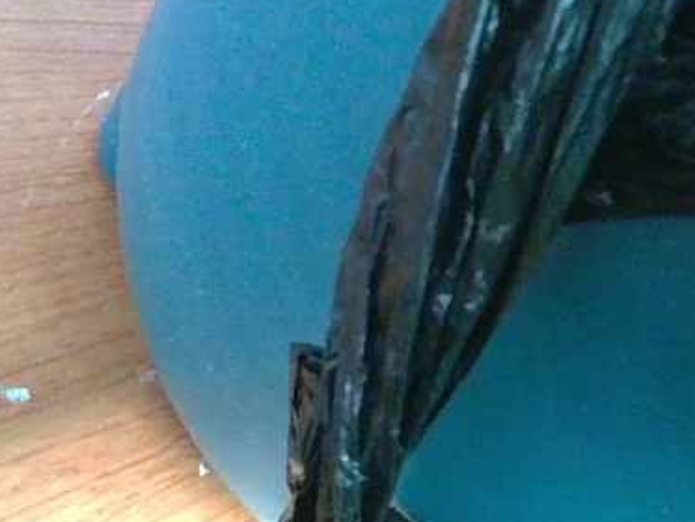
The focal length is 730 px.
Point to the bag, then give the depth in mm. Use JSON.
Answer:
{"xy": [468, 181], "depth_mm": 68}

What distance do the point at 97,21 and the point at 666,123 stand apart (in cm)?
17.1

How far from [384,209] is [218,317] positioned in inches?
2.09

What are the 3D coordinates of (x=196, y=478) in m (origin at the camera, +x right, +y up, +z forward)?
(-0.038, -0.054, 0.177)

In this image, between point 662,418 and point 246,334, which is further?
point 246,334

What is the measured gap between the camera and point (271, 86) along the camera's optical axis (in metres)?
0.100

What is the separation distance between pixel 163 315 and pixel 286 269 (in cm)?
4.1

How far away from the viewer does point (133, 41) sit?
20.5 centimetres

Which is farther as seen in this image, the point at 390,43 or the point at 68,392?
the point at 68,392

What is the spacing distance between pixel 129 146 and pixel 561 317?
9.0 cm

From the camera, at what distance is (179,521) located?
171 millimetres

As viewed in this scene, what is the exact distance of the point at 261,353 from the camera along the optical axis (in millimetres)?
112

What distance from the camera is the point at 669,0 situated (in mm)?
64

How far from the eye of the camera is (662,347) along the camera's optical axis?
75 mm

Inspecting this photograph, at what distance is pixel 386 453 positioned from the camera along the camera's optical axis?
0.072 m

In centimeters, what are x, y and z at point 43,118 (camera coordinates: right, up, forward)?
(-7.6, 3.5, 18.1)

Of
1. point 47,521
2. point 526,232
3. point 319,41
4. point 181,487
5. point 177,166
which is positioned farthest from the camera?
point 181,487

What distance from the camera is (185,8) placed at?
0.116 metres
